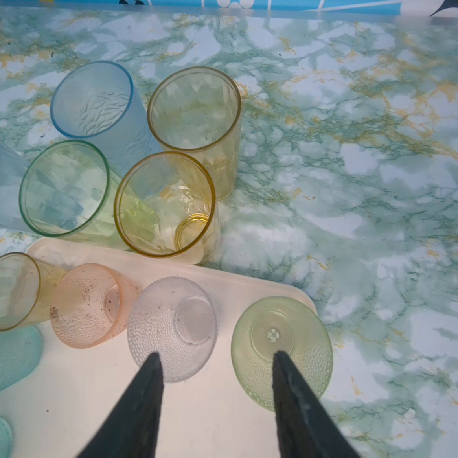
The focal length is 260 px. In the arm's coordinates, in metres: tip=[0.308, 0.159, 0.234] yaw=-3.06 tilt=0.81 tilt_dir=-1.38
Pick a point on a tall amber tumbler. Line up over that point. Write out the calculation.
Tall amber tumbler: pixel (196, 103)
Going straight down, the gripper lands at: (231, 336)
Offset right in the image ≈ -0.027 m
Offset up in the image ≈ 0.199 m
Image right, in the arm's axes = (cos(yaw), sin(yaw)) = (cos(-3.06), sin(-3.06)) = (-0.997, -0.082)
Image up, in the arm's axes = (-sin(yaw), cos(yaw)) = (0.082, -0.997)
Move = offset right · image right + offset up · image up = -0.027 · (-0.997, -0.082) + 0.199 · (0.082, -0.997) = (0.043, -0.196) m
Target = tip + move = (0.308, 0.159) + (0.043, -0.196) = (0.351, -0.037) m
Distance to move = √(0.043² + (-0.196)²) = 0.201 m
Lined up already (within 0.02 m)? 0.201 ≥ 0.02, so no
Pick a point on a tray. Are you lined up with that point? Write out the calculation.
Tray: pixel (57, 406)
Going straight down, the gripper lands at: (231, 336)
Offset right in the image ≈ -0.210 m
Offset up in the image ≈ -0.077 m
Image right, in the arm's axes = (cos(yaw), sin(yaw)) = (cos(-3.06), sin(-3.06)) = (-0.997, -0.082)
Image up, in the arm's axes = (-sin(yaw), cos(yaw)) = (0.082, -0.997)
Move = offset right · image right + offset up · image up = -0.210 · (-0.997, -0.082) + (-0.077) · (0.082, -0.997) = (0.203, 0.094) m
Target = tip + move = (0.308, 0.159) + (0.203, 0.094) = (0.511, 0.253) m
Distance to move = √(0.203² + 0.094²) = 0.224 m
Lined up (within 0.02 m)? 0.224 ≥ 0.02, so no
